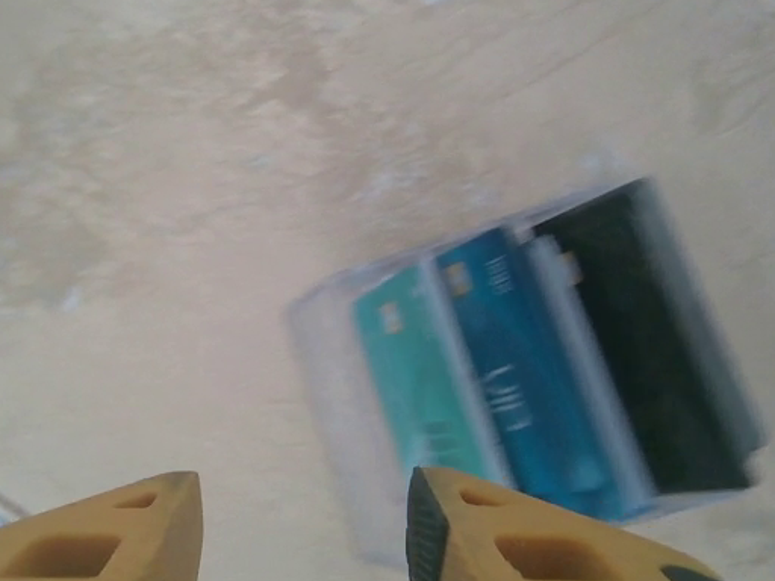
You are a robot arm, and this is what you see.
Prompt: If I exchange the positions of the teal-blue credit card located at (415, 375) and the thin credit card located at (556, 459), which way does the teal-blue credit card located at (415, 375) travel in this photo, left or right?
Options: right | left
Response: right

Prompt: Scanning the image right to left, which of the thin credit card located at (556, 459) or the teal-blue credit card located at (415, 375) would the arm reach last?
Options: the thin credit card | the teal-blue credit card
Response: the teal-blue credit card

